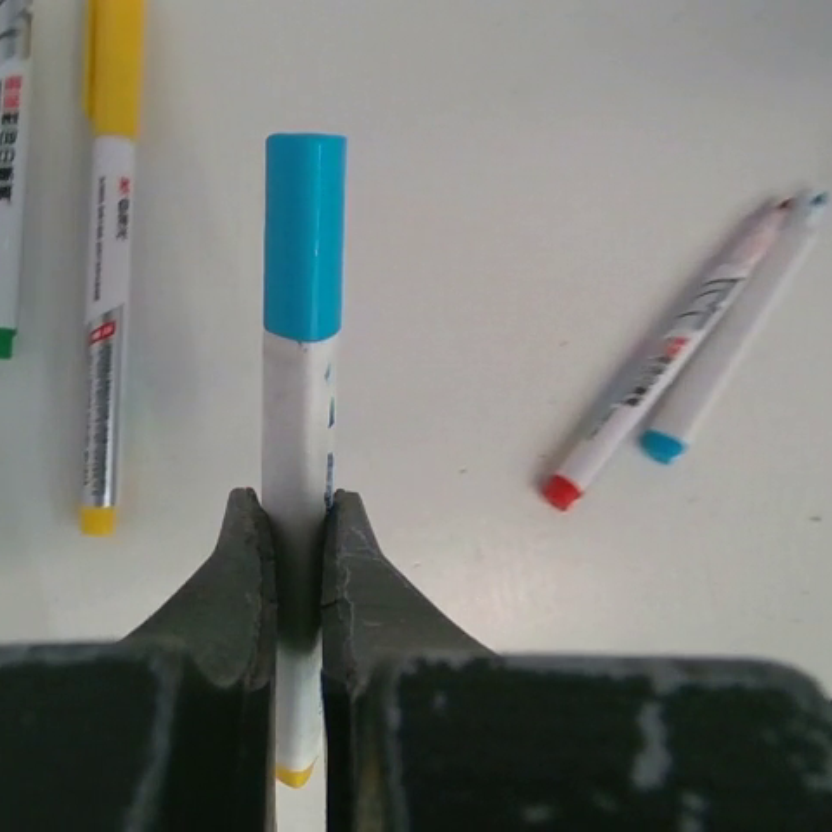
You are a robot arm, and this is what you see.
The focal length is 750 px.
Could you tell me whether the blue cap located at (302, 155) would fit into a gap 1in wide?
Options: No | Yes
Yes

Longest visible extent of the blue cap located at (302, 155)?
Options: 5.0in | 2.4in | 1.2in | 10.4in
1.2in

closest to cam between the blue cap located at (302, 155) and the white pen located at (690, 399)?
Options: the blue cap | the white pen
the blue cap

